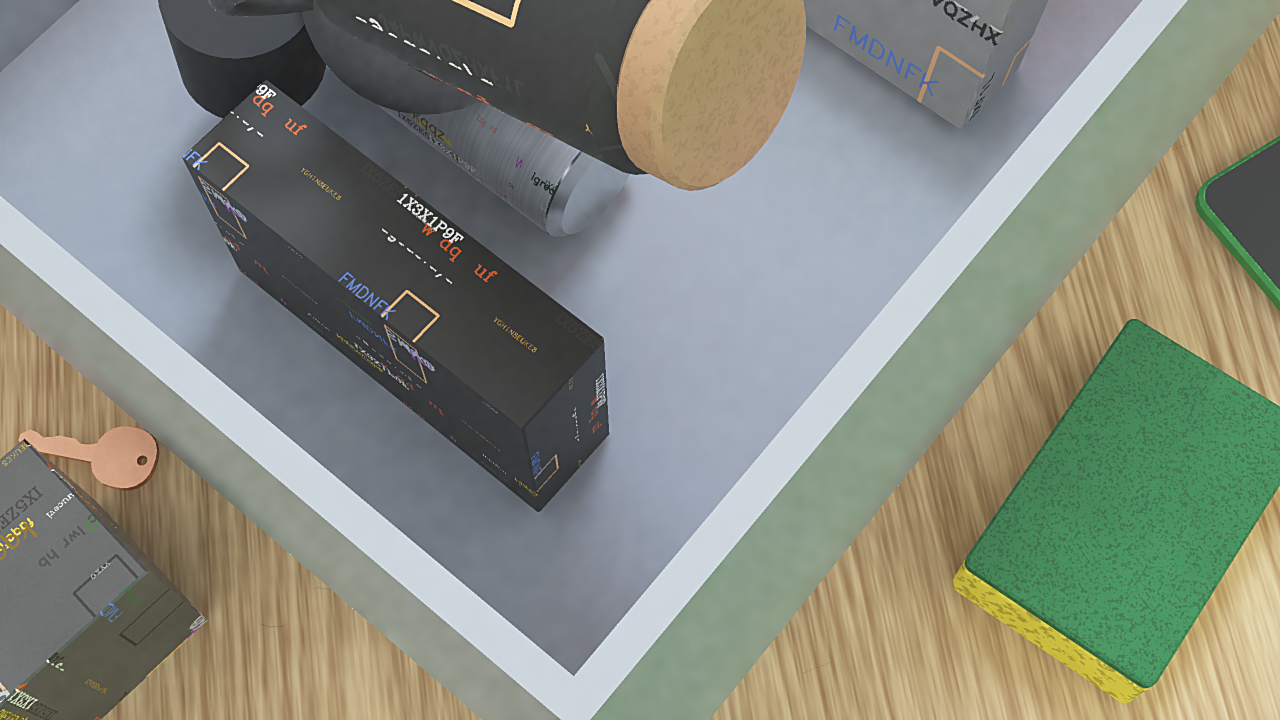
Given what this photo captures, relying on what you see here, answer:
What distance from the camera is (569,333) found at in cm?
53.7

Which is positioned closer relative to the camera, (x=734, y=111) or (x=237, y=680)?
(x=734, y=111)

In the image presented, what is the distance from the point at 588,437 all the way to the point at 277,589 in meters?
0.126

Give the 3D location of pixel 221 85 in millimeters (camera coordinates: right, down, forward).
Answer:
(-151, -99, 595)

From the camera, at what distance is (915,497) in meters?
0.607

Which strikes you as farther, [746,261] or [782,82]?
[746,261]

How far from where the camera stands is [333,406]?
62.3 centimetres

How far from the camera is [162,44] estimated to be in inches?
26.91

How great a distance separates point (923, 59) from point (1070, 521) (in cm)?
19.0

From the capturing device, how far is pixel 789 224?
646 millimetres

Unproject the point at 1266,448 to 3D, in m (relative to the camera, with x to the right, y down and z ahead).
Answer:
(0.218, 0.031, 0.574)

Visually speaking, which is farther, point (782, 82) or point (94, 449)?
point (94, 449)

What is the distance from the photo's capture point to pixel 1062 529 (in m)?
0.565

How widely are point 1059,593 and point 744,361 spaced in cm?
14.5

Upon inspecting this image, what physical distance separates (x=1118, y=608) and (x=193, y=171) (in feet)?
1.141

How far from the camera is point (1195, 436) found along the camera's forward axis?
576mm

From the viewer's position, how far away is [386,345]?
0.567 meters
